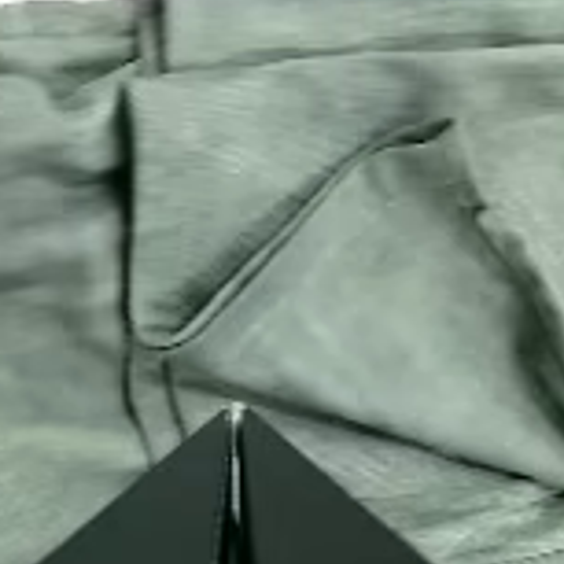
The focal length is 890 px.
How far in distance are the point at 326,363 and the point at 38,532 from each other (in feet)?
0.360

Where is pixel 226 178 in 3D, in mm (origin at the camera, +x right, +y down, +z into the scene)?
(-18, -34, 295)

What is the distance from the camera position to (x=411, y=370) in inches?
12.59

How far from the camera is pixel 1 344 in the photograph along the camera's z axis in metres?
0.268

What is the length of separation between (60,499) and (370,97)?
174 mm

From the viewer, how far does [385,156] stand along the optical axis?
0.315 meters

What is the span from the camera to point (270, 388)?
0.295 metres

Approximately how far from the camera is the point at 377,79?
32.0 cm

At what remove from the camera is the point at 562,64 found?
13.99 inches

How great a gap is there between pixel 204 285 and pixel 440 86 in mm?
119

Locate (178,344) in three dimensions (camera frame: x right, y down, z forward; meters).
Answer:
(-0.033, 0.020, 0.282)

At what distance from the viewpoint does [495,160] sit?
1.145ft

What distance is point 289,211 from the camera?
30.5 centimetres

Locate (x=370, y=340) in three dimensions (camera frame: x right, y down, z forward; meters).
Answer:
(0.031, 0.021, 0.315)

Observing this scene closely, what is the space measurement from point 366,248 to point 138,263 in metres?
0.085

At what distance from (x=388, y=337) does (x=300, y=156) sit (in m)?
0.071

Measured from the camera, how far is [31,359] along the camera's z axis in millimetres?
272

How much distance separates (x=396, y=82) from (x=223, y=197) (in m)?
0.080
